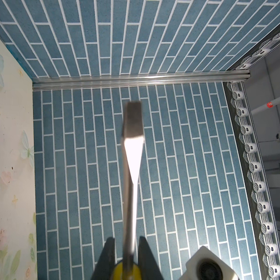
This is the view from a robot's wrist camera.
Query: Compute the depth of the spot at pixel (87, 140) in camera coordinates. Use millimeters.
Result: Roughly 622 millimeters.
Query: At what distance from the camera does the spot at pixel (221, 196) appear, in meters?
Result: Around 0.677 meters.
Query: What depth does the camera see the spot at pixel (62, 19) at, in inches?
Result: It's 16.4 inches away.
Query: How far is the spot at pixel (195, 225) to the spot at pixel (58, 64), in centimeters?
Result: Somewhere around 77.7 centimeters.
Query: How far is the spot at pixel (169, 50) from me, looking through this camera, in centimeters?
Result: Close to 59.5 centimeters.
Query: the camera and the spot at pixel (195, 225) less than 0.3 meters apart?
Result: No.
